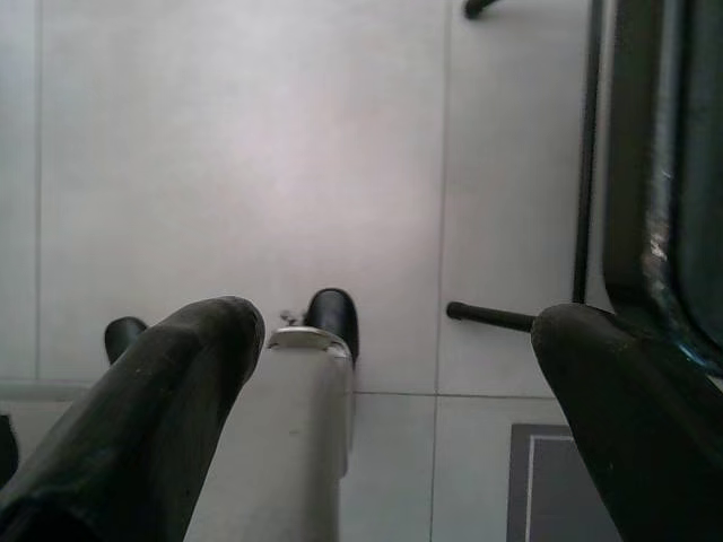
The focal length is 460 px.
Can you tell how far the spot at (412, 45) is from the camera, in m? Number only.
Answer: 0.619
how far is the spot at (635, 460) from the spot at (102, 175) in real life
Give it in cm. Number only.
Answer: 71.5
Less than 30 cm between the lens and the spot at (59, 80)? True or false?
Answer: False
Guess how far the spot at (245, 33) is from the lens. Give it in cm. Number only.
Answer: 62.1
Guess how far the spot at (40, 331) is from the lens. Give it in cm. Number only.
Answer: 65.2
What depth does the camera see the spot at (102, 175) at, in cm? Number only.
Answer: 63.8
